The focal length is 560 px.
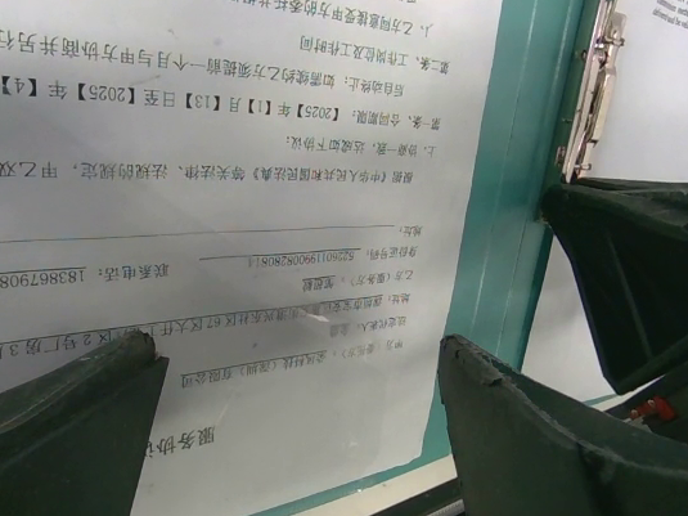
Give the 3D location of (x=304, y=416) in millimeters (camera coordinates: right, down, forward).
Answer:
(-14, 55, 190)

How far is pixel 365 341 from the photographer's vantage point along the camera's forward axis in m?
0.198

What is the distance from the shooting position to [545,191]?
0.719ft

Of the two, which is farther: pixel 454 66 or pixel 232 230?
pixel 454 66

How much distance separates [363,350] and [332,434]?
3.3 cm

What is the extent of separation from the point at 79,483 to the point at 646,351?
6.62 inches

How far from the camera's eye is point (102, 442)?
0.350 ft

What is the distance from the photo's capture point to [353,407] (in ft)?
0.667

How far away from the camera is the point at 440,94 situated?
186 millimetres

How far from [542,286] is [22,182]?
0.682ft

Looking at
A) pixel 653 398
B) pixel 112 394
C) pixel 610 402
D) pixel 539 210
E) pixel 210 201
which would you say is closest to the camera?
pixel 112 394

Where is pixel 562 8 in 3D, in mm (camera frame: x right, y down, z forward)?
(79, -90, 209)

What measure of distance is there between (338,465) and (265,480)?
3.2 cm

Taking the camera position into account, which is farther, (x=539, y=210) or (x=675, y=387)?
(x=539, y=210)

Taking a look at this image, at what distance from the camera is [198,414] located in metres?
0.165

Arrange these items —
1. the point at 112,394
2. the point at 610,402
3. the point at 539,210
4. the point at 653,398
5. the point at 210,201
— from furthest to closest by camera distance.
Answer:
the point at 610,402
the point at 539,210
the point at 653,398
the point at 210,201
the point at 112,394

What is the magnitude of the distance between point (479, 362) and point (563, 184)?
0.399 ft

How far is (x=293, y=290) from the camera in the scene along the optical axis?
17.3 centimetres

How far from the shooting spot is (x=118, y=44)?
0.126m

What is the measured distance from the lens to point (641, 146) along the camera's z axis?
0.266 metres

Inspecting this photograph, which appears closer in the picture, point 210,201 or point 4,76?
point 4,76

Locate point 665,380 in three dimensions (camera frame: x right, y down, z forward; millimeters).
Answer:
(93, 36, 165)

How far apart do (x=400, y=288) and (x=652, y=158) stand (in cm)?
15.8
